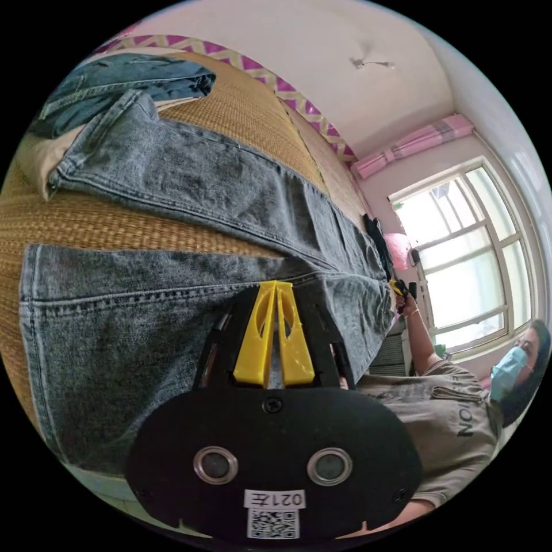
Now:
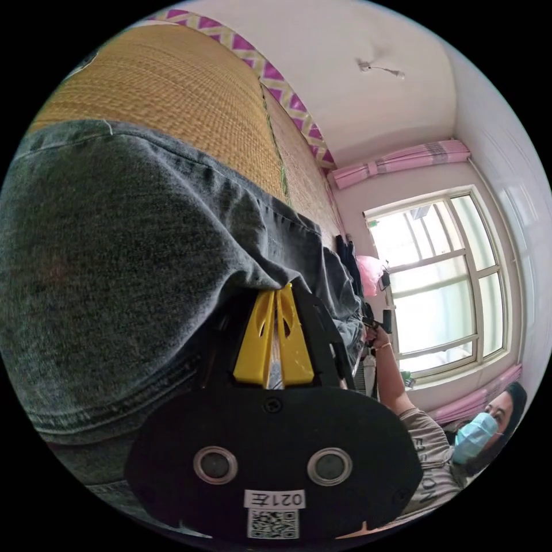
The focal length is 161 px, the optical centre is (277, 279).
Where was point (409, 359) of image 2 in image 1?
[444, 333]
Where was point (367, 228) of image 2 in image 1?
[393, 211]
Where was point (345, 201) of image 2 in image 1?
[370, 189]
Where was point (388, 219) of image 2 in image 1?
[412, 200]
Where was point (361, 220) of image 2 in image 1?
[387, 204]
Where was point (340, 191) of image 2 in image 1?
[364, 180]
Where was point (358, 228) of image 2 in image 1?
[385, 212]
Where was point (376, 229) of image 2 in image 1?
[401, 210]
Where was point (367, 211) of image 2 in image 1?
[391, 196]
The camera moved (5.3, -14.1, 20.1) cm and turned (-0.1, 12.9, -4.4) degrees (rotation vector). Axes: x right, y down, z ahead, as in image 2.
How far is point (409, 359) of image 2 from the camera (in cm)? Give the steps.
Same point in image 1: (444, 333)
Lens distortion: too large to triangulate
Estimated depth ≈ 122.6 cm
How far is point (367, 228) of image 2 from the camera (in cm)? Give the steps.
Same point in image 1: (393, 211)
Lens distortion: too large to triangulate
Estimated depth ≈ 151.0 cm
